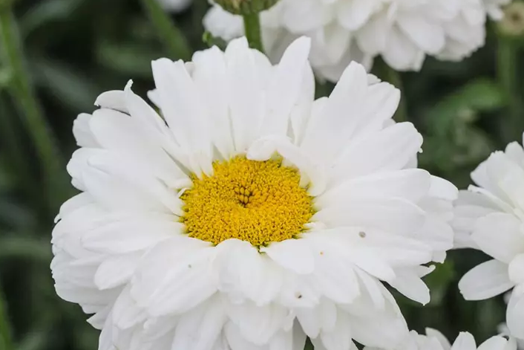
Could you estimate how far the pollen covered disc florets seen at (247, 202) is from the camera in inches? Roughly is fine. Just the number.
10
Compute the depth of the green stem seen at (30, 105) in camera coordinates. In inches, please. Roughly is fine. Just the number.
13
Find the distance between the daisy flower head seen at (248, 219) and the green stem seen at (30, 105). In inches, please. Roughly is fine. Just the number.
4
is the camera less than 20 inches away from the daisy flower head seen at (248, 219)
Yes
How far back from the lens is the spot at pixel (53, 326) in inches? Roughly is fine. Just the number.
14
Depth of the spot at pixel (164, 258) from the viewer in inches? Roughly is fine. Just the number.
10
Is the spot at pixel (122, 232) in excess of 7 inches from the lens?
Yes
